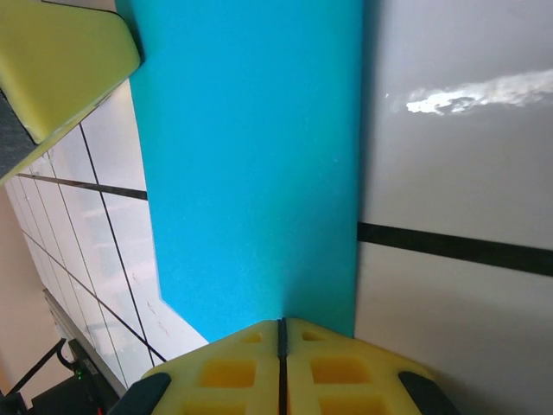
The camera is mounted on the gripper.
Operator: I'd like to know the distance between the paper at (251, 172) and the point at (299, 102). [centimetres] Round it.
Robot: 2 cm
Operator: How much distance separates the camera from the point at (219, 206) in centimetres? Round it.
Robot: 10 cm
Operator: How far into the scene is the paper at (251, 172), counting from the camera in centimetres? Round it.
Robot: 8 cm
Operator: How far is the point at (42, 127) from the point at (358, 315) in centimetres? Round it.
Robot: 9 cm
